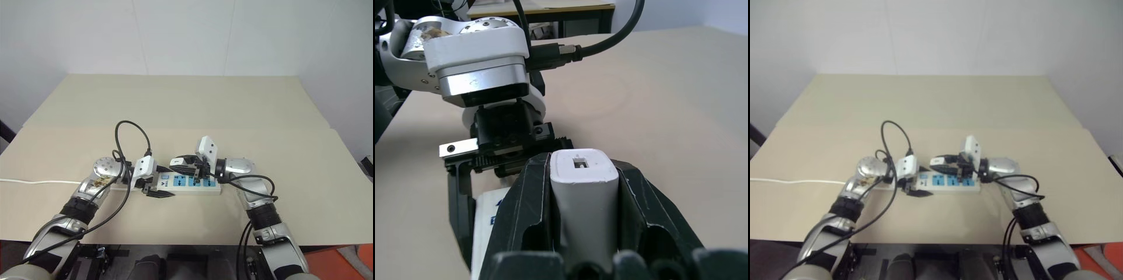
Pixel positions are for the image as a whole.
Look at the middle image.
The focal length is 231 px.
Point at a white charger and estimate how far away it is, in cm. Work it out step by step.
Position in the image: (582, 204)
Opposite edges: (559, 209), (617, 209)
Size in the image = 617 - 559 = 58 px
True size ≈ 1.8 cm
Distance = focal length * true size / size in the image = 231 * 1.8 / 58 = 7.2 cm
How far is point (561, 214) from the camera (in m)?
0.07
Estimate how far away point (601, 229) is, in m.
0.07
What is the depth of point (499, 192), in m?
0.14
